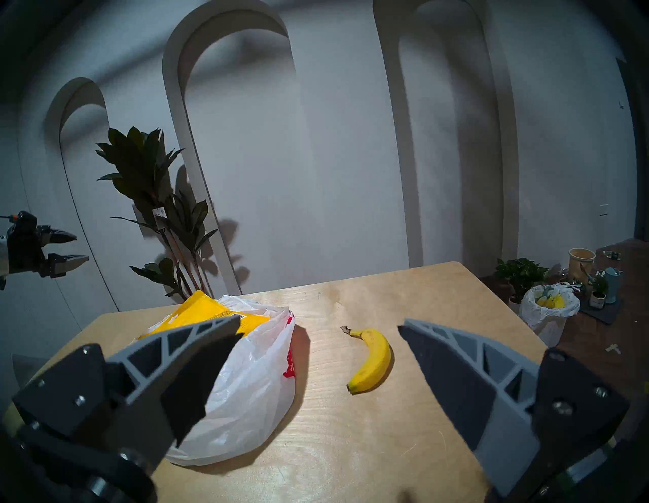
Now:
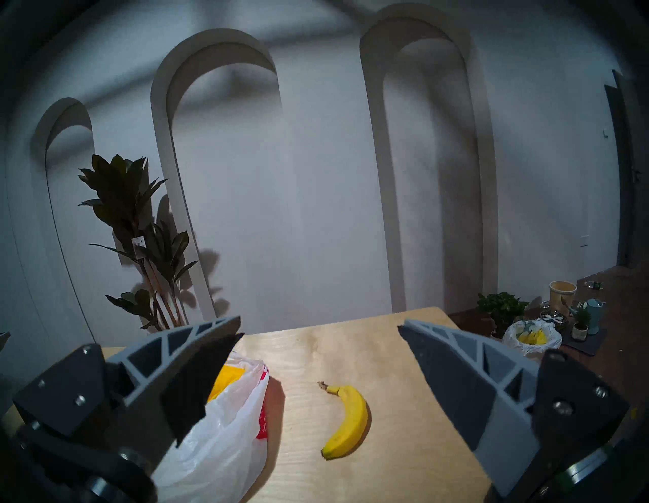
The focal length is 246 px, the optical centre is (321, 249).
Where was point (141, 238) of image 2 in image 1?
[161, 209]
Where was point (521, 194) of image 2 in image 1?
[542, 159]
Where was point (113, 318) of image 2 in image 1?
[137, 286]
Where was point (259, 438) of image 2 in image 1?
[286, 376]
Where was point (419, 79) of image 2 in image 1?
[435, 39]
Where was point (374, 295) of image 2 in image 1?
[391, 260]
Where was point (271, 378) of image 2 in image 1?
[296, 325]
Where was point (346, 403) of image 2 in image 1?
[370, 344]
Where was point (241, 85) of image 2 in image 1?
[253, 51]
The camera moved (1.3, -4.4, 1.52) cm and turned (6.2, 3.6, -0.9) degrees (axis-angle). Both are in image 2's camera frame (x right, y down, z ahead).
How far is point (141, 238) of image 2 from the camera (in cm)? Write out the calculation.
Same point in image 1: (161, 209)
Lens distortion: too large to triangulate
Estimated depth ~ 136.1 cm
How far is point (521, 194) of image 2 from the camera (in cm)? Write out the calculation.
Same point in image 1: (542, 159)
Lens distortion: too large to triangulate
Estimated depth ~ 150.0 cm
